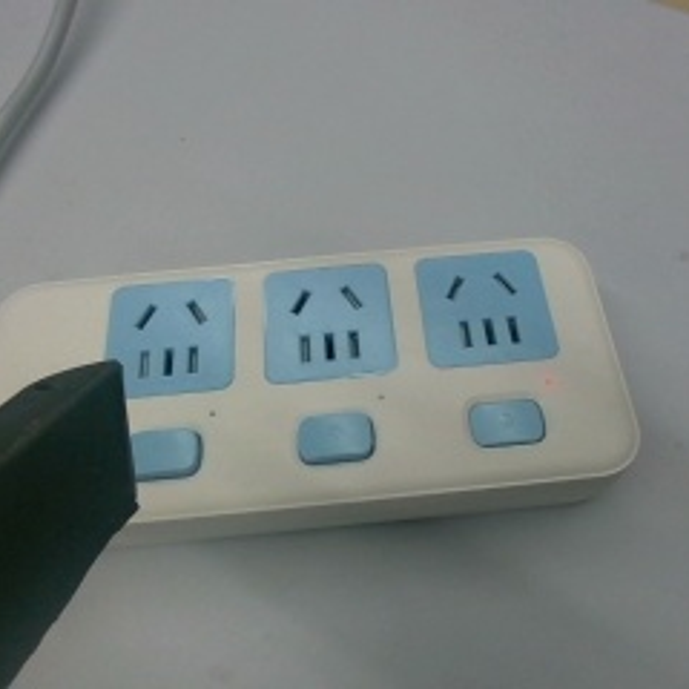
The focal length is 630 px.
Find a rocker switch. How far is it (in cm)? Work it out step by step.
Position in the image: (340, 437)
Edge pixels: (296, 441), (373, 435)
Size in the image = √((373 − 296)² + (441 − 435)²) = 77 px
Real size ≈ 1.9 cm
Distance from the camera = focal length × real size / size in the image = 630 × 1.9 / 77 = 15.5 cm
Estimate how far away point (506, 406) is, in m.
0.153
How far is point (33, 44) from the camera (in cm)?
27.0
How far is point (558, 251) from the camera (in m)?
0.175
